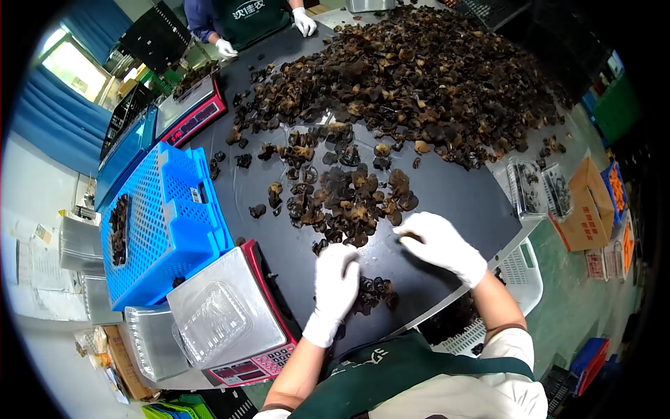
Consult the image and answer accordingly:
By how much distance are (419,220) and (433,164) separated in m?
0.220

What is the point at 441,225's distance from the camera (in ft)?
1.053

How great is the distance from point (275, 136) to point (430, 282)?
0.555 metres

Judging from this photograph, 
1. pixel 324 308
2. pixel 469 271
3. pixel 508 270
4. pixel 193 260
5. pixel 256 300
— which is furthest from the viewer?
pixel 508 270

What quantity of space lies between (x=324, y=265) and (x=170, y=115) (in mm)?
786

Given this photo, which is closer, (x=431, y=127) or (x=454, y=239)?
(x=454, y=239)

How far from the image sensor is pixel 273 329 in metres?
0.357

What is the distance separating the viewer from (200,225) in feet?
1.542

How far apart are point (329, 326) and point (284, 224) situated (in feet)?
0.890

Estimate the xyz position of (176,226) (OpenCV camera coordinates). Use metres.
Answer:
(-0.338, 0.032, 0.394)

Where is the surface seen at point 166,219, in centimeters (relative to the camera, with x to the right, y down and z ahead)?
(-36.7, 1.5, 39.1)

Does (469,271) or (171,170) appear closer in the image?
(469,271)

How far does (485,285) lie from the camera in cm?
24.9

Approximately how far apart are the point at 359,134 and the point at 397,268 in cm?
34.2

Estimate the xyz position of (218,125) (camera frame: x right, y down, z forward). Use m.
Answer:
(-0.383, -0.306, 0.641)

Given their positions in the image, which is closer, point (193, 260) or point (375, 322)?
point (375, 322)

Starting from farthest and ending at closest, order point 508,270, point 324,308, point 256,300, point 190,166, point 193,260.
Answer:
1. point 508,270
2. point 190,166
3. point 193,260
4. point 256,300
5. point 324,308

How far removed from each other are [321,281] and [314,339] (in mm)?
105

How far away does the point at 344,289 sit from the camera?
340 millimetres

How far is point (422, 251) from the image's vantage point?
1.025ft

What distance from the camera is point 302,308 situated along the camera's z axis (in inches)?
17.86

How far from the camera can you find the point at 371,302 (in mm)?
419

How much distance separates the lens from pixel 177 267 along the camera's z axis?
1.442ft
